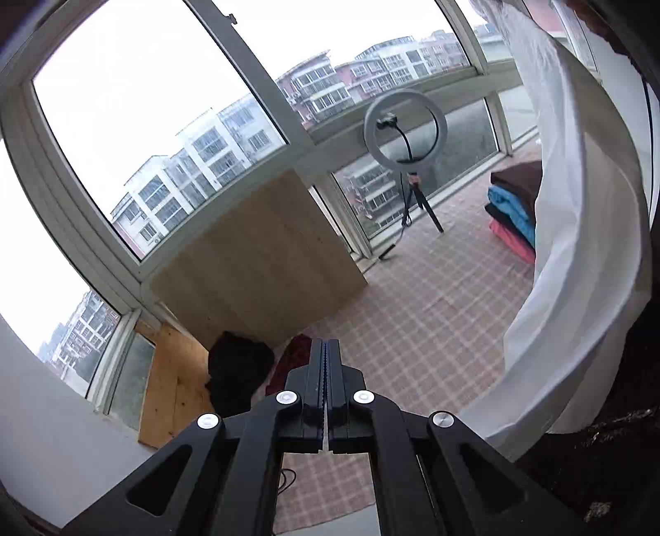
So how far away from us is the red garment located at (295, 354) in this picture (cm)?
62.4 centimeters
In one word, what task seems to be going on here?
Folding
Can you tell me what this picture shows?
A black gripper faces a windowed nook with a checked surface, a ring light on a tripod, piles of fabric, wooden boards and a white curtain, with apartment buildings outside.
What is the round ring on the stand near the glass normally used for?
Lighting photos or videos
